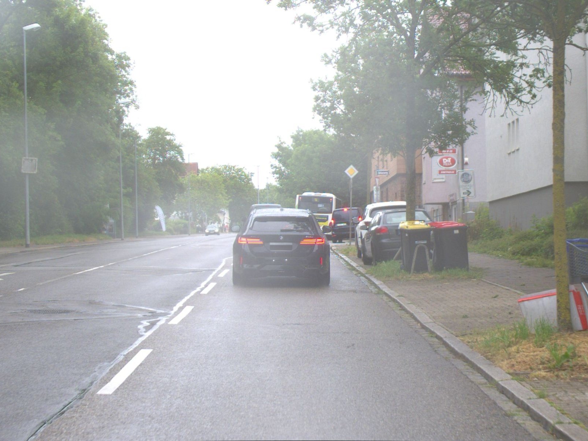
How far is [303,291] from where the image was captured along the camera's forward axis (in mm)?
23330

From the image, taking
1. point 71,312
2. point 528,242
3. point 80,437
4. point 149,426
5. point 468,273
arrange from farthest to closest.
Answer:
point 528,242
point 468,273
point 71,312
point 149,426
point 80,437

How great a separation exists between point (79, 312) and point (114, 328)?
219 centimetres

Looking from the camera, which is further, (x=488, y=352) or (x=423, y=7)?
(x=423, y=7)

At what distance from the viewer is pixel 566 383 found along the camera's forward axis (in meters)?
10.6

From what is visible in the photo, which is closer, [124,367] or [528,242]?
[124,367]

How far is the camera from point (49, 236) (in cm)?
7147

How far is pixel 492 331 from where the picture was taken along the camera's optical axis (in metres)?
14.7

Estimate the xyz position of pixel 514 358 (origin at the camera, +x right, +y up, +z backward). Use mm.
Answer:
(2096, -1303, -11985)

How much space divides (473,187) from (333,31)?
27.2 meters

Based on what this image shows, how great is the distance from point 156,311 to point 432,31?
12.2 metres

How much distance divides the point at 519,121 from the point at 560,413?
33735 millimetres

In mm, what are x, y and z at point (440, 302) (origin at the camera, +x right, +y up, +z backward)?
(2340, -1292, -20062)

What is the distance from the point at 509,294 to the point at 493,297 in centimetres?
68

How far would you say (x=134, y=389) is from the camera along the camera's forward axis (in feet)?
34.8

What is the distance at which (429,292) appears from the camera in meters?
22.1

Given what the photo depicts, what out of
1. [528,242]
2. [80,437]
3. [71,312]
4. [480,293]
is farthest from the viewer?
[528,242]

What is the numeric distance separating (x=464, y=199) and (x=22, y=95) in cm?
2258

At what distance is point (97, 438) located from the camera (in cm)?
829

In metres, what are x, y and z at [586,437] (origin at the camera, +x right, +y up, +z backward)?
(1.89, -1.39, -8.15)

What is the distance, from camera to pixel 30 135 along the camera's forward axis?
191ft

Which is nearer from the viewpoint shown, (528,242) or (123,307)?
(123,307)

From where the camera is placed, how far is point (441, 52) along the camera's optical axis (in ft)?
93.7
